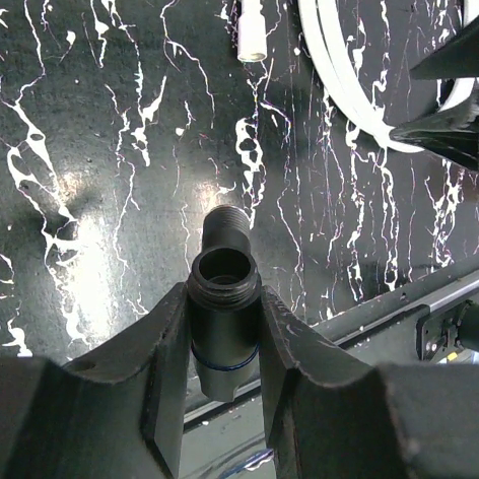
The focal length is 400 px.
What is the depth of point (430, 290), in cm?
52.3
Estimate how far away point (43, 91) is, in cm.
23.8
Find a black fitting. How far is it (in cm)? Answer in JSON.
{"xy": [217, 316], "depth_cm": 12.1}
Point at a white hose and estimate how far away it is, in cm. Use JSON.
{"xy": [325, 42], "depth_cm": 33.6}
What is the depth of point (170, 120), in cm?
28.6
